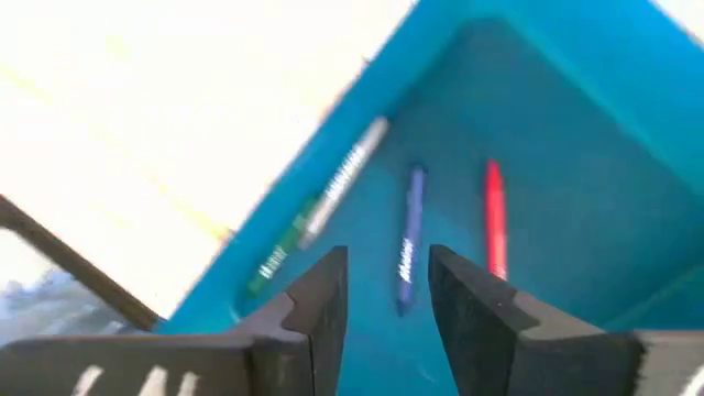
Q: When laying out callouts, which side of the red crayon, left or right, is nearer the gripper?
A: Left
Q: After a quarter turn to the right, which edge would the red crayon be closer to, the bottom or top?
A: Bottom
